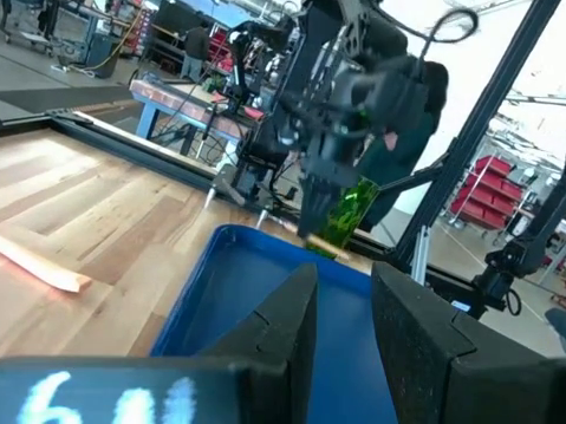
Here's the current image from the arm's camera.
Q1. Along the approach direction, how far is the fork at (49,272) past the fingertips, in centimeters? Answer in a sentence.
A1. Only counting the approach direction, the fork at (49,272) is forward of the fingertip plane by 21.4 centimeters.

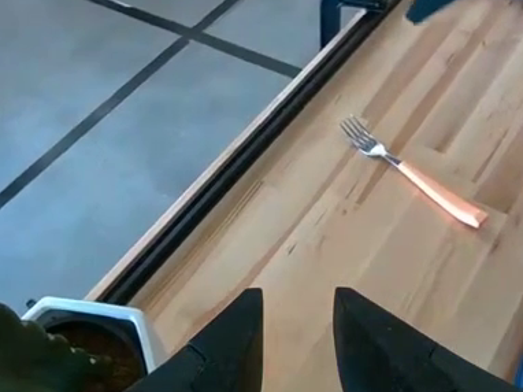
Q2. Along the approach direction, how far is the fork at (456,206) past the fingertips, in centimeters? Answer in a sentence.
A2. Only counting the approach direction, the fork at (456,206) is forward of the fingertip plane by 35.4 centimeters.

